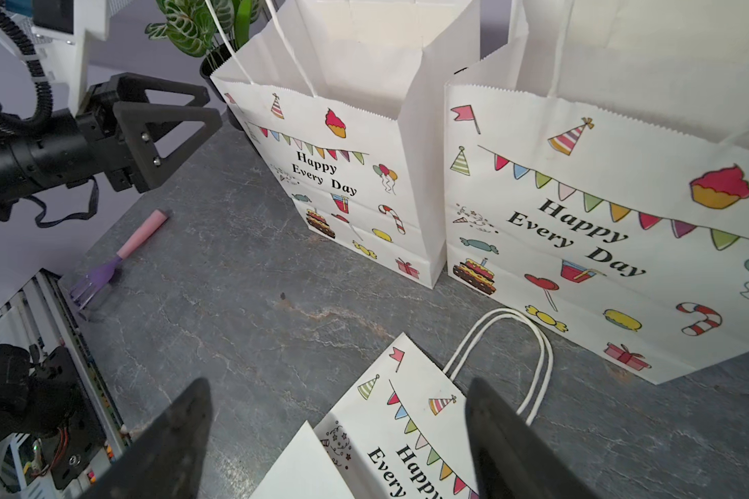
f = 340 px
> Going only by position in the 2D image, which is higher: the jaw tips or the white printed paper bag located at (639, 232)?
The white printed paper bag located at (639, 232)
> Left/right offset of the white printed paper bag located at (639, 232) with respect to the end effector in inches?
6.8in right
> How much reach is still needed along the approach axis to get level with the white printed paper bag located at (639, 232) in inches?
Approximately 4.2in
